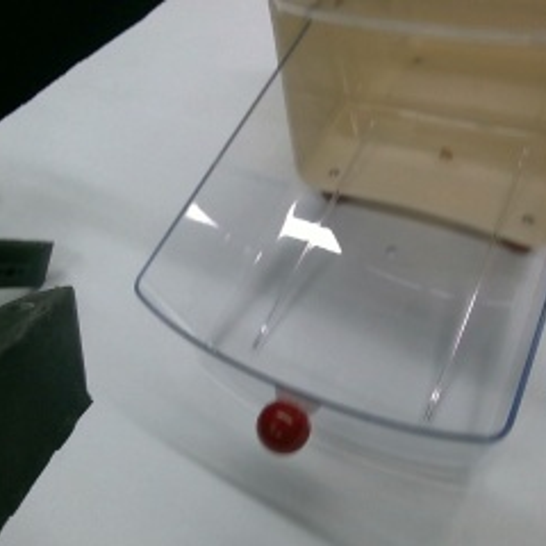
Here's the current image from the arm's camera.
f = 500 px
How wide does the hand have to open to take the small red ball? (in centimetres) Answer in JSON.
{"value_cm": 1.7}
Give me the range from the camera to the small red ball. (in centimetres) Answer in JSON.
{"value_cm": 15.8}
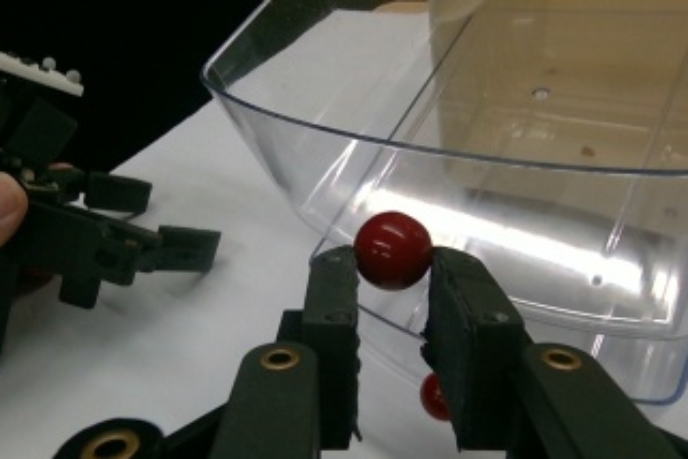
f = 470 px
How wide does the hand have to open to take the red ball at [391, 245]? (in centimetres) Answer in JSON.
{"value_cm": 1.9}
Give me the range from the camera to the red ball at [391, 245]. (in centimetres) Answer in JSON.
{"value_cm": 10.9}
